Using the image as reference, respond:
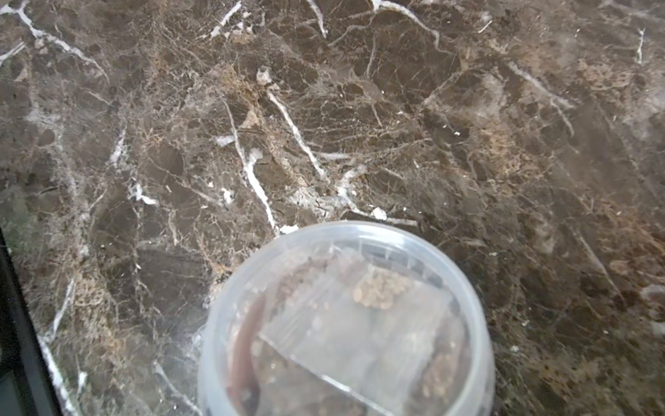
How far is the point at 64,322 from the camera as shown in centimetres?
23.2

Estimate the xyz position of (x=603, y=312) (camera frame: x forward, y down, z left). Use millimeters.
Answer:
(159, 50, -140)

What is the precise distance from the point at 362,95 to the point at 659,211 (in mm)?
184

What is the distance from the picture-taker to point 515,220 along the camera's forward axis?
0.595 feet

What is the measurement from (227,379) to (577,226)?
0.619ft

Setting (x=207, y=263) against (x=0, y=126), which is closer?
(x=207, y=263)

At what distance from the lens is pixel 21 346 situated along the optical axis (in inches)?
9.17

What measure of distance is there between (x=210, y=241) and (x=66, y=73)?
0.741ft

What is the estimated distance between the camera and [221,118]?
251 mm

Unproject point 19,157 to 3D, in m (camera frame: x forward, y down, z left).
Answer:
(0.289, -0.040, 0.267)

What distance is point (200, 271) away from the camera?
0.218m

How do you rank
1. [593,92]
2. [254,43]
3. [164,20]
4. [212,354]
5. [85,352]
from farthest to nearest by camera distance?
[164,20] → [254,43] → [85,352] → [593,92] → [212,354]

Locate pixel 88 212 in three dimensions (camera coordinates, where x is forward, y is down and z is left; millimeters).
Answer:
(255, 3, 185)

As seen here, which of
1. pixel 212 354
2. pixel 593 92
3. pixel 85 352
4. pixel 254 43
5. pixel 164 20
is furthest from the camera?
pixel 164 20

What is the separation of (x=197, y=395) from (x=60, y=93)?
0.278 m

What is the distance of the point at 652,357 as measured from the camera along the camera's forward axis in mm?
149

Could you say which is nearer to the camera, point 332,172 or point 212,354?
point 212,354

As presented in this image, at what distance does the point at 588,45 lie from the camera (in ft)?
0.660

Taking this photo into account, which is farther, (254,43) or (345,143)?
(254,43)

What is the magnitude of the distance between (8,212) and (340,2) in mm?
311

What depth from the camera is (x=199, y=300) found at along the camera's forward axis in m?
0.213

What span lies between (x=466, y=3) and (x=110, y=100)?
0.969 feet

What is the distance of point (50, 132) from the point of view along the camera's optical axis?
0.289 meters
